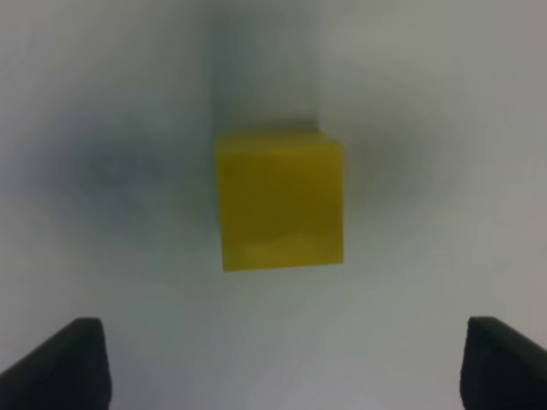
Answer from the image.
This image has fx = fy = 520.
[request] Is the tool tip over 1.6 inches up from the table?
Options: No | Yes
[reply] Yes
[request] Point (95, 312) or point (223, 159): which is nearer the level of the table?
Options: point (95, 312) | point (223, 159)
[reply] point (95, 312)
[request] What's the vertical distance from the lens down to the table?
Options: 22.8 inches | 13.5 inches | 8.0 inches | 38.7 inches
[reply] 8.0 inches
